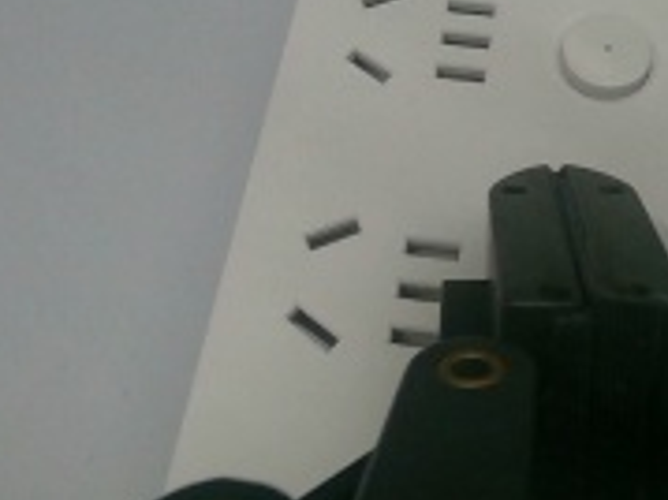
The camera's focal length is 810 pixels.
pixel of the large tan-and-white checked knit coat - not in frame
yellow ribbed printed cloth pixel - yellow ribbed printed cloth not found
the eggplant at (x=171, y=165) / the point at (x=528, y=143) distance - can't see any eggplant
